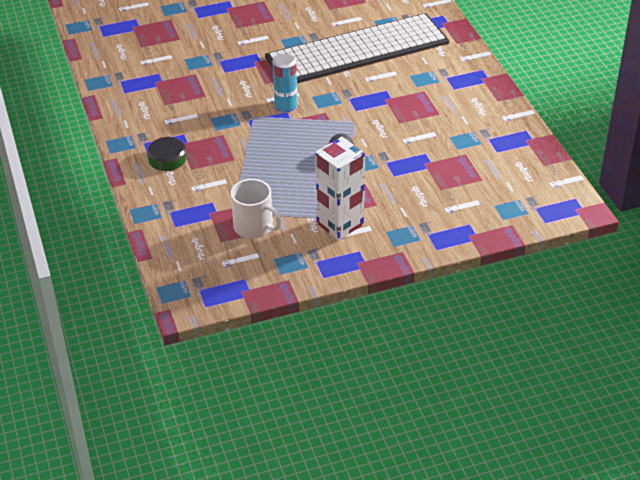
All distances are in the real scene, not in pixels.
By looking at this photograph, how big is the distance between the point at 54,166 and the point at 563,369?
1.808 meters

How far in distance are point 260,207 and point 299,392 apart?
1.095m

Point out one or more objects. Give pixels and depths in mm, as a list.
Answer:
- box (340, 188): 2620 mm
- can (166, 153): 2872 mm

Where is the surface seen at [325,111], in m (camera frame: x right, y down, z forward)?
(0.013, -0.296, 3.030)

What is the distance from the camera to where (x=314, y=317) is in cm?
385.3

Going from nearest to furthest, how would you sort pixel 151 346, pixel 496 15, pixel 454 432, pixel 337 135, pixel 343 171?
pixel 343 171
pixel 337 135
pixel 454 432
pixel 151 346
pixel 496 15

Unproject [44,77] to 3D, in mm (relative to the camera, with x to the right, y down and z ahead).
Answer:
(-990, -584, 4725)

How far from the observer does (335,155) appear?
8.554 feet

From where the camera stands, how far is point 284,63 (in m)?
2.941

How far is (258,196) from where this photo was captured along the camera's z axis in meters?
2.744

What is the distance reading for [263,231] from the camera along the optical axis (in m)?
2.718

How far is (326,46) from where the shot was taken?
3188 mm

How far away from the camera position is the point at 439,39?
3.208 m

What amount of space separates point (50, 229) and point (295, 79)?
144.7 centimetres

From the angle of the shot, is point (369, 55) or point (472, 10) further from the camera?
point (472, 10)

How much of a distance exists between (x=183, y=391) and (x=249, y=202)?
1.053 metres

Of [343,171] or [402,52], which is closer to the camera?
[343,171]

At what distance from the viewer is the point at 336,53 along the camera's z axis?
316.6 centimetres
